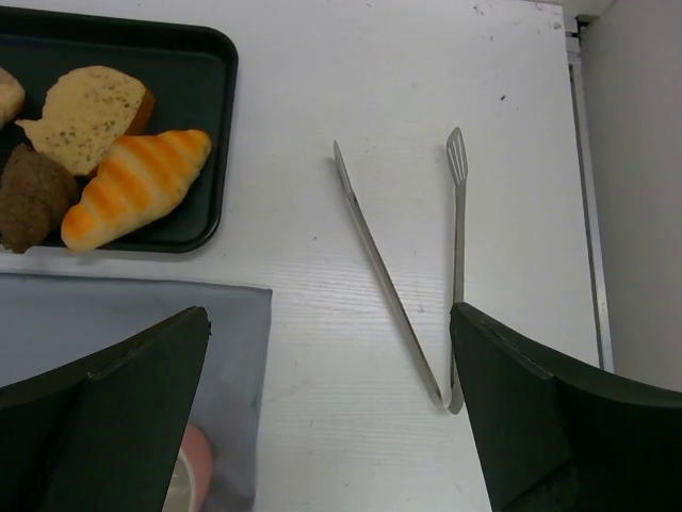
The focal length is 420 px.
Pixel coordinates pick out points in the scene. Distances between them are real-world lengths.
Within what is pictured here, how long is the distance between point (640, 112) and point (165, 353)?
0.52 meters

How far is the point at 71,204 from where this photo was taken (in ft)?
1.17

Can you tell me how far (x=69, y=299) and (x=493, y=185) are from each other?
0.42 meters

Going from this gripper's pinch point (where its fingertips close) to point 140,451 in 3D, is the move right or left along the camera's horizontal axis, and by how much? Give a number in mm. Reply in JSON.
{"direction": "left", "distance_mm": 44}

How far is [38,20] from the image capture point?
414 millimetres

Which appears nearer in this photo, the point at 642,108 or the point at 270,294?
the point at 270,294

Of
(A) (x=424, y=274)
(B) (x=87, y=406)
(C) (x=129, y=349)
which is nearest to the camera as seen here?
(B) (x=87, y=406)

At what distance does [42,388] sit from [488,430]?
0.10 metres

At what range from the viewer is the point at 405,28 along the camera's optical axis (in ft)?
1.57

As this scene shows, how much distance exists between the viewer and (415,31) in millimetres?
479

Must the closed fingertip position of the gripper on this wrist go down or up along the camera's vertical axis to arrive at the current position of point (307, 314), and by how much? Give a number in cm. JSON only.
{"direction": "down", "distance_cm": 3.1}

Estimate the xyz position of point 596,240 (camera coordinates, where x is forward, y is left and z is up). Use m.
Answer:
(0.443, -0.269, 0.020)

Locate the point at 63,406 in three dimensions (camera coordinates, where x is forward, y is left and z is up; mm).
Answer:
(74, 50, -26)

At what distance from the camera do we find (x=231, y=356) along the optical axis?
366mm

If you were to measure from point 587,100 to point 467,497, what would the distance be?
475 millimetres

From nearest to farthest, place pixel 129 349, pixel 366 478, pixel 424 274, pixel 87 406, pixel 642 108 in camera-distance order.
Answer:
1. pixel 87 406
2. pixel 129 349
3. pixel 366 478
4. pixel 424 274
5. pixel 642 108

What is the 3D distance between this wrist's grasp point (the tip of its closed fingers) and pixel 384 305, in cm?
25.4

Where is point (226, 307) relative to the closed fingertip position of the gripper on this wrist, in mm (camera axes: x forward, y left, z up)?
(225, 98, -24)

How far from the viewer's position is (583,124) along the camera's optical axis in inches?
18.90

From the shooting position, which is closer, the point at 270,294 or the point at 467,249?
the point at 270,294

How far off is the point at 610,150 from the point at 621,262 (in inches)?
5.16

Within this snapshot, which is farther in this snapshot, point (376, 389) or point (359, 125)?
point (359, 125)

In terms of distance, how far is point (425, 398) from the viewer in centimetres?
38.1

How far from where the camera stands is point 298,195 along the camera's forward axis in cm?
41.6

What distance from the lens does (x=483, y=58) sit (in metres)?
0.48

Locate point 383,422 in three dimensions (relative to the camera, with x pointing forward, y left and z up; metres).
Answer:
(0.372, -0.035, -0.145)

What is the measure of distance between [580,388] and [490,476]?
52mm
